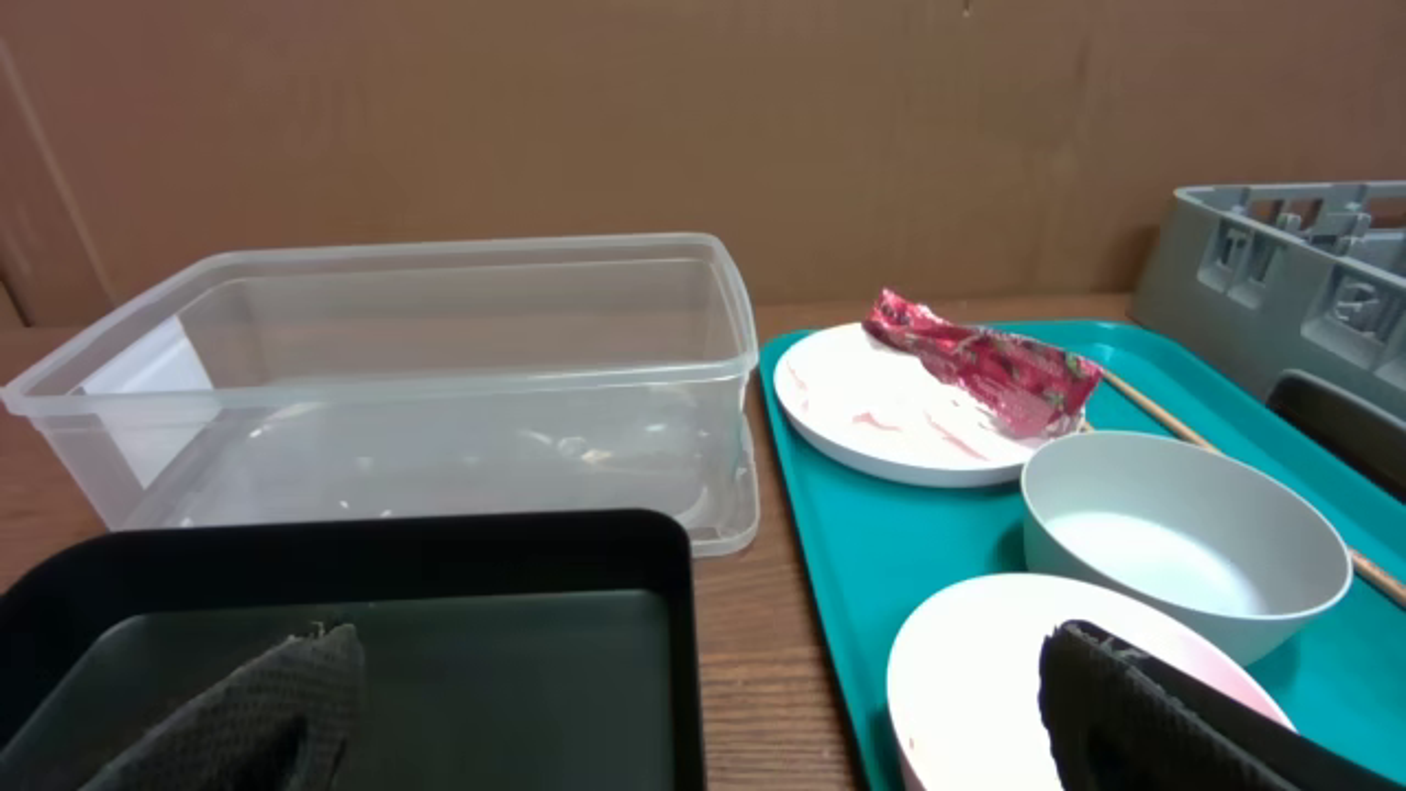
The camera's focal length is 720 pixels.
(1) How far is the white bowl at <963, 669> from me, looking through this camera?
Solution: It's about 260 millimetres away.
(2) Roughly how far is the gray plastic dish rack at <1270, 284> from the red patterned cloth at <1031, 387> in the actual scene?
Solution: It's about 201 millimetres.
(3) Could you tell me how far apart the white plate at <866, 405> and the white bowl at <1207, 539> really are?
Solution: Roughly 197 millimetres.
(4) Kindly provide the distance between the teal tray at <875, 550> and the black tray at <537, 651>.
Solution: Roughly 166 millimetres.
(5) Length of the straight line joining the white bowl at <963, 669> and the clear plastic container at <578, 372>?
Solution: Close to 188 millimetres.
